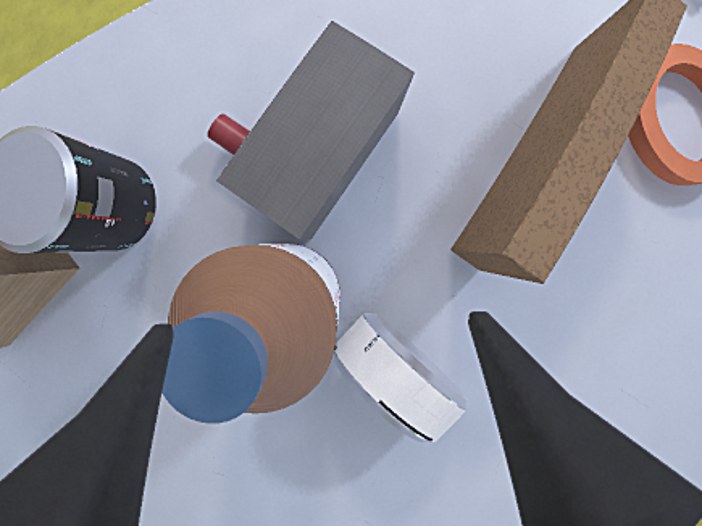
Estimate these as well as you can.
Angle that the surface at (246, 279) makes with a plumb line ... 26°
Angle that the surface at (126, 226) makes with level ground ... 90°
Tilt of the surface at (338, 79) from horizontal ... 0°
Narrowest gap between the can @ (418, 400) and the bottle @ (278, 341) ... 0.7 cm
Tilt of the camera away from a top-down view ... 2°
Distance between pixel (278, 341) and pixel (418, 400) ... 12.7 cm
